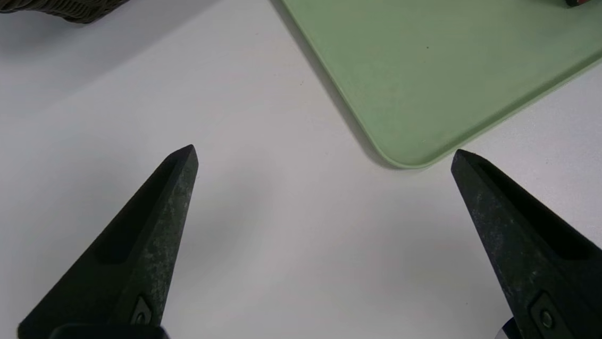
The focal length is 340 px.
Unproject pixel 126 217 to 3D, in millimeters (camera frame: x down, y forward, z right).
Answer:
(12, 87, -45)

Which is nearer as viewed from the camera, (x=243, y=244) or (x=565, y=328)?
(x=565, y=328)

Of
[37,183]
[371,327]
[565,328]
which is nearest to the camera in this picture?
[565,328]

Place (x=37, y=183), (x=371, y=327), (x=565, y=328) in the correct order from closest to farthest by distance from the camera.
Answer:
(x=565, y=328) < (x=371, y=327) < (x=37, y=183)

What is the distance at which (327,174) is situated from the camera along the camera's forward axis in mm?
295

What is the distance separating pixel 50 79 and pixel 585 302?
0.394m

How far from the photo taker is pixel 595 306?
6.6 centimetres

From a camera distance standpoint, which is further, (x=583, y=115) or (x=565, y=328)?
(x=583, y=115)

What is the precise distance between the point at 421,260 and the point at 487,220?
196mm

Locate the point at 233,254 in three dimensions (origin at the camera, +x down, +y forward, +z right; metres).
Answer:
(0.073, 0.292, -0.058)

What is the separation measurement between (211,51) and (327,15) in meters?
0.109

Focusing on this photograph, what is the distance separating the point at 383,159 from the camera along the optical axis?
295 mm

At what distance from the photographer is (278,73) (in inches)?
12.01

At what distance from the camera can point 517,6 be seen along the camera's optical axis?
299 mm

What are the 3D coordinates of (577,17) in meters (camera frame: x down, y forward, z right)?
(-0.131, 0.297, 0.239)

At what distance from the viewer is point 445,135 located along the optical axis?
0.958ft

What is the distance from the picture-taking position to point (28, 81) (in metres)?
0.313

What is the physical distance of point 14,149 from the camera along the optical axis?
307 millimetres

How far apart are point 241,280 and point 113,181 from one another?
14.4 centimetres

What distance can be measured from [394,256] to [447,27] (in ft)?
0.667

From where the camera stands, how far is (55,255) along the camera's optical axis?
0.297 meters

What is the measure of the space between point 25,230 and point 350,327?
0.299 m
